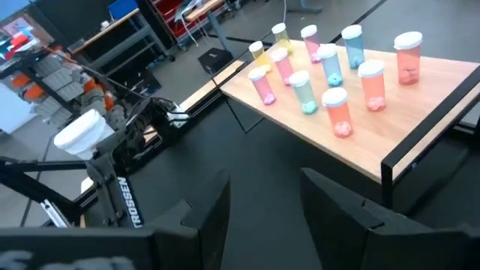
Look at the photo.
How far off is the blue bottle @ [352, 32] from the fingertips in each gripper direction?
Right 0.149 meters, up 0.074 meters and forward 0.279 meters.
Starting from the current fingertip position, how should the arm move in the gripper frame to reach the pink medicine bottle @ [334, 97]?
Right 0.092 meters, up 0.002 meters and forward 0.171 meters.
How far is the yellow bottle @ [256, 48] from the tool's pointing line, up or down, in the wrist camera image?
Up 0.050 meters.
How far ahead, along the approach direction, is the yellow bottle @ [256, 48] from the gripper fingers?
About 0.399 meters.
